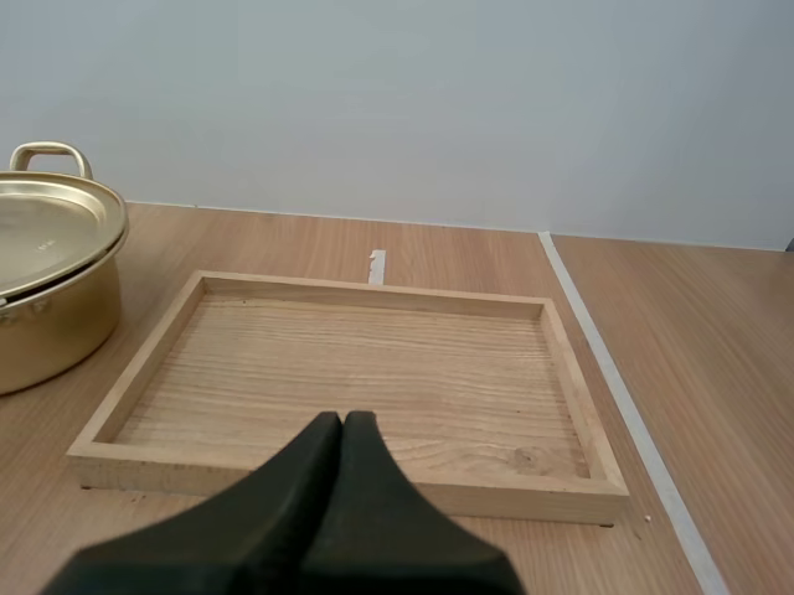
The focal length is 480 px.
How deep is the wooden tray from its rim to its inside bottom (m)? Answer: approx. 0.016 m
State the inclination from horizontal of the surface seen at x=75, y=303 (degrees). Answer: approx. 74°
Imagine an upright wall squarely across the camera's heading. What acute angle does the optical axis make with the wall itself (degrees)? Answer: approx. 55°
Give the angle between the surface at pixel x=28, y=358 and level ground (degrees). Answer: approx. 77°
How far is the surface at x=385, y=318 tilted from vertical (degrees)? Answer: approx. 88°
